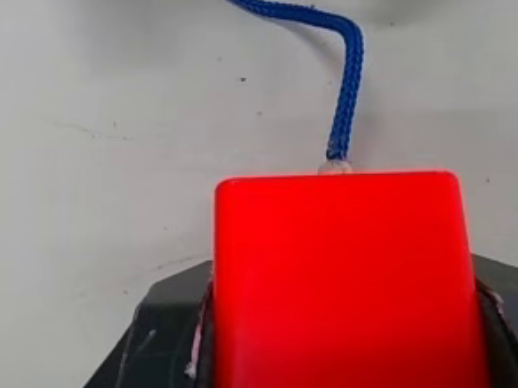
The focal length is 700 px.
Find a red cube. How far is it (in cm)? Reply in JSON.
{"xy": [348, 298], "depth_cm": 7.5}
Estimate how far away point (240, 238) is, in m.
0.08
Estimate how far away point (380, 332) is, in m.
0.07
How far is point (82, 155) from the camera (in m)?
0.12
